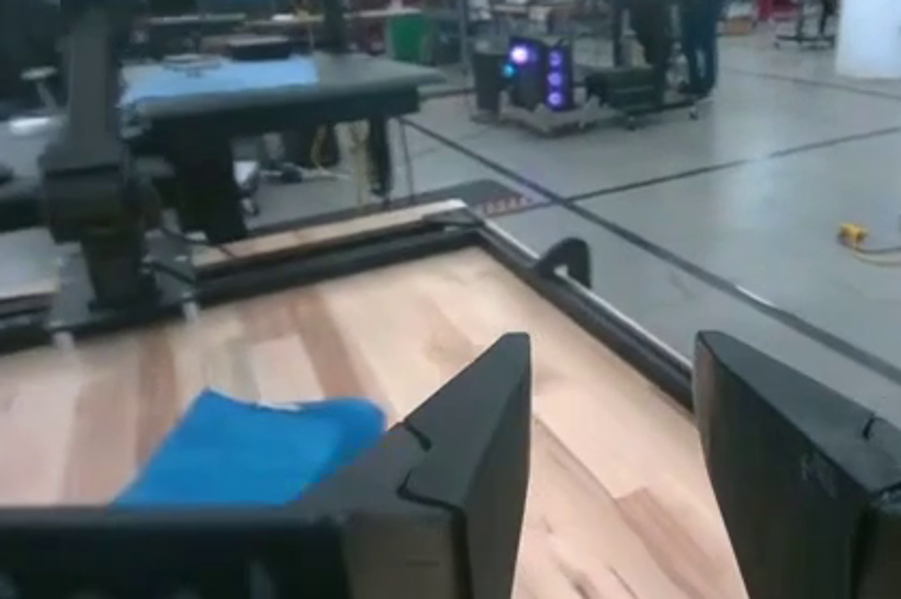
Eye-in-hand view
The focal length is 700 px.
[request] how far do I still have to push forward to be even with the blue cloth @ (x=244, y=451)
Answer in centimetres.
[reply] Roughly 29.0 cm ahead of the tips.
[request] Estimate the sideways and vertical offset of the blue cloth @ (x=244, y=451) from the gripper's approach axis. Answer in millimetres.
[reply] The gripper should go 212 mm to the left and 243 mm down.
